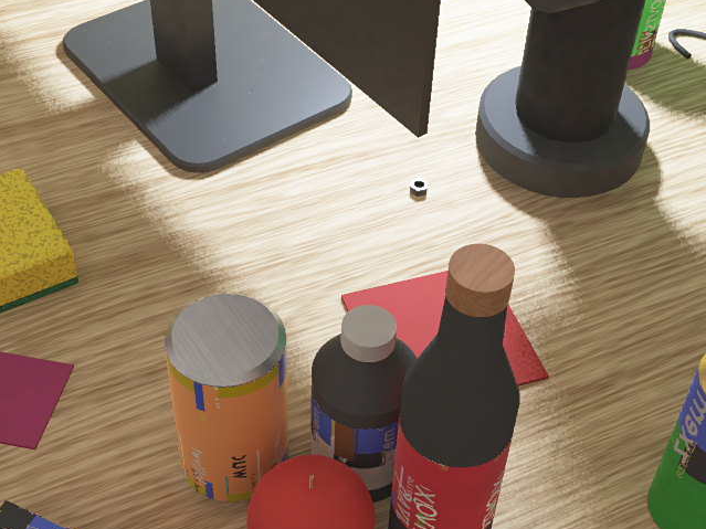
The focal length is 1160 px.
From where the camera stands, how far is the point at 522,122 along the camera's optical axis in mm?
901

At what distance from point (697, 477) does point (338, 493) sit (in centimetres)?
19.9

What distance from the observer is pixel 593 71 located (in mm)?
837

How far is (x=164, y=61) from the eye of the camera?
97.0 cm

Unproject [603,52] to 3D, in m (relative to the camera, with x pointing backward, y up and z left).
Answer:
(-0.827, 0.151, -0.179)

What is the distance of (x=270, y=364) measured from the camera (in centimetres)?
62.1

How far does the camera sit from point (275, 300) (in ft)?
2.66

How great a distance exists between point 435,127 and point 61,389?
375 mm

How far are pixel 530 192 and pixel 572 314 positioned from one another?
125mm

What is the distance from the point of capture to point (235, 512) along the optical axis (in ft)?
2.28

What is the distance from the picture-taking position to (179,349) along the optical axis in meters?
0.62

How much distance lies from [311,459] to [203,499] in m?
0.09

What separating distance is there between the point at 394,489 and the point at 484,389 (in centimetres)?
11.5

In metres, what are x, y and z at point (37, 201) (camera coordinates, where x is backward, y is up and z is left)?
(-0.823, 0.044, 0.223)

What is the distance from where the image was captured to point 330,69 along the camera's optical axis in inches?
38.57

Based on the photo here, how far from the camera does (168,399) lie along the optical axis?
75.1 cm

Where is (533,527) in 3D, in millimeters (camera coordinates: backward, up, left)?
(-694, -158, -108)
